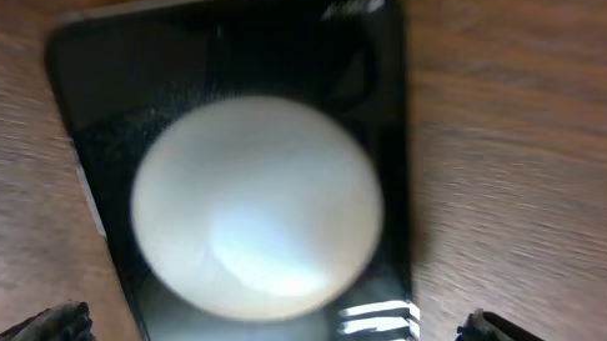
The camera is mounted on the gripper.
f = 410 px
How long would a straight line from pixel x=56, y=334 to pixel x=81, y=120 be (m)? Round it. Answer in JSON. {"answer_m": 0.04}
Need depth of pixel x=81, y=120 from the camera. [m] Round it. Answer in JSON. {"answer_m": 0.08}
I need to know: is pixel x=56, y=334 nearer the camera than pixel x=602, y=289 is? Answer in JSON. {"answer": true}
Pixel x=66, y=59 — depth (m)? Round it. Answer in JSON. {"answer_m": 0.08}
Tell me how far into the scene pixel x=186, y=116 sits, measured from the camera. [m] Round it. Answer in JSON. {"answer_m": 0.08}
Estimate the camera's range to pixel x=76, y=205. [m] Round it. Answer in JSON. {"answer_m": 0.10}
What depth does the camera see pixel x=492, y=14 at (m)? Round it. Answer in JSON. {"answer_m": 0.09}
